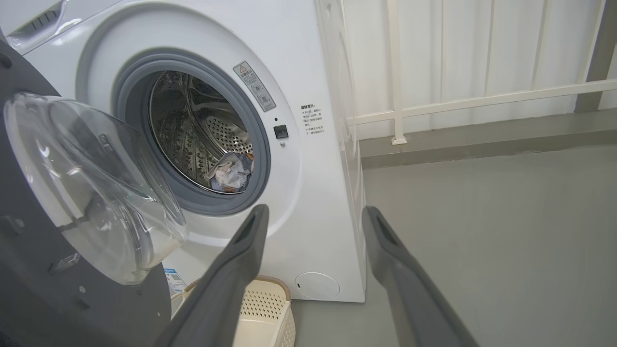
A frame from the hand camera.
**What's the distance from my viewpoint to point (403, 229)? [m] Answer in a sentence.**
Point (403, 229) sits about 0.751 metres away.

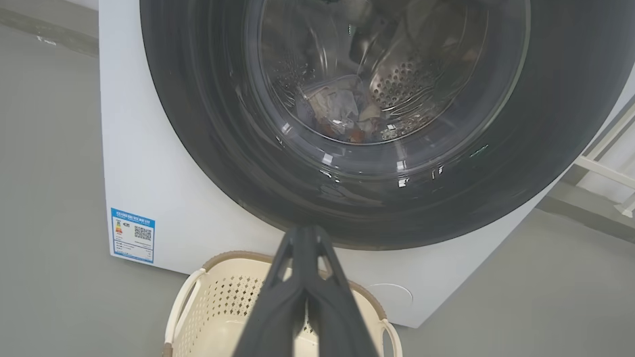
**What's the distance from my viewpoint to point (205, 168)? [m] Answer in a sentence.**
Point (205, 168) sits about 0.386 metres away.

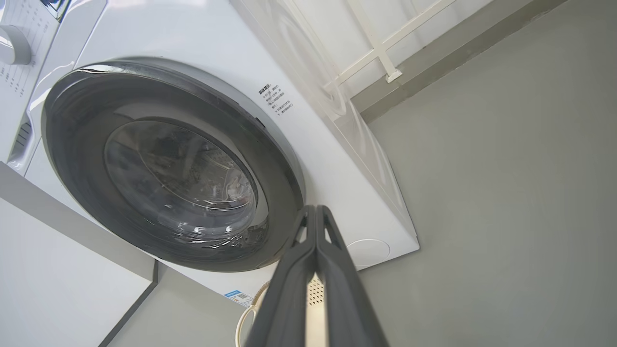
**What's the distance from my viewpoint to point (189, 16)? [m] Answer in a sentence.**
Point (189, 16) sits about 0.279 metres away.

